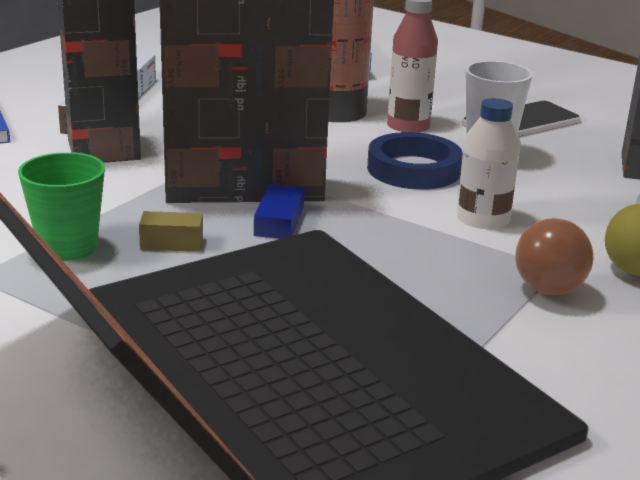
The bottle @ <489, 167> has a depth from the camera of 101.4cm.
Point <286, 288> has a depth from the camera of 89.9cm.
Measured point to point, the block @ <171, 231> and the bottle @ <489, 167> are 30.7cm apart.
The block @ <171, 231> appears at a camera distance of 96.6cm.
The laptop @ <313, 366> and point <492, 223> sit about 32.0cm from each other.
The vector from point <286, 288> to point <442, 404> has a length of 19.6cm.
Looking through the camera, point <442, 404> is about 76.2cm away.
